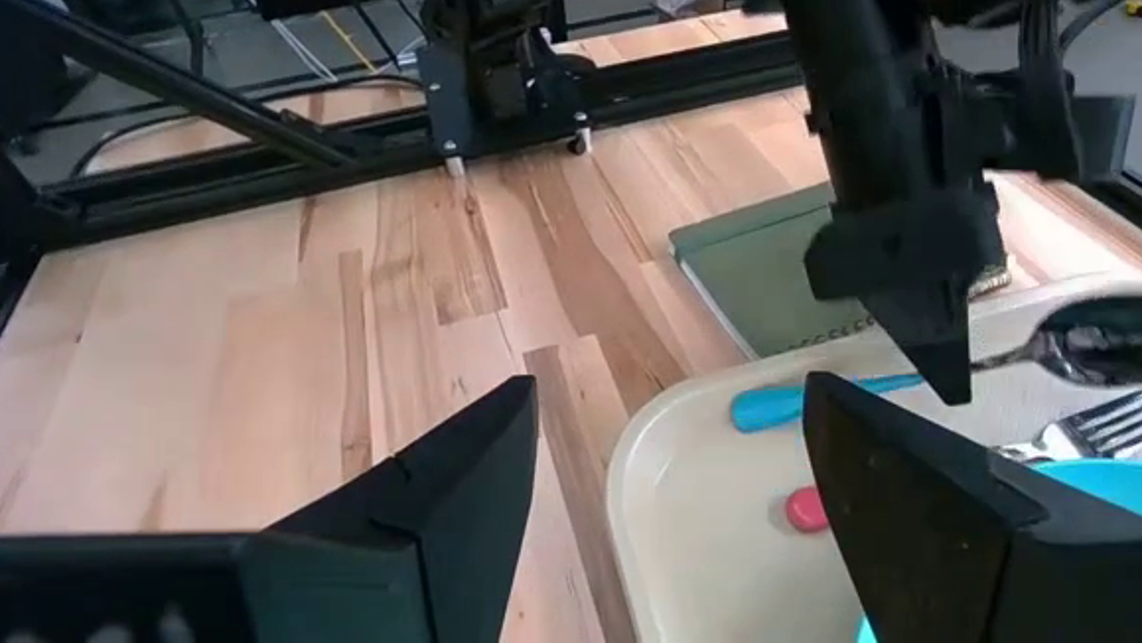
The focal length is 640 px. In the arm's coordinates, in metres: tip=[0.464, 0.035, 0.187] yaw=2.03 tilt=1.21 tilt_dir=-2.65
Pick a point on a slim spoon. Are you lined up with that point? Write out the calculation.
Slim spoon: pixel (1123, 344)
Where the gripper would land if it went straight down: below the picture
Error right in the picture ≈ 0.230 m
Error up in the picture ≈ 0.151 m
Picture right, in the arm's axes = (cos(yaw), sin(yaw)) = (cos(2.03), sin(2.03)) = (-0.443, 0.896)
Picture up, in the arm's axes = (-sin(yaw), cos(yaw)) = (-0.896, -0.443)
Move = error right × picture right + error up × picture up = 0.230 × (-0.443, 0.896) + 0.151 × (-0.896, -0.443) = (-0.237, 0.139) m
Target = tip + move = (0.464, 0.035) + (-0.237, 0.139) = (0.227, 0.174) m
Length of the move = √((-0.237)² + 0.139²) = 0.275 m
Lined up (within 0.02 m)? 0.275 ≥ 0.02, so no
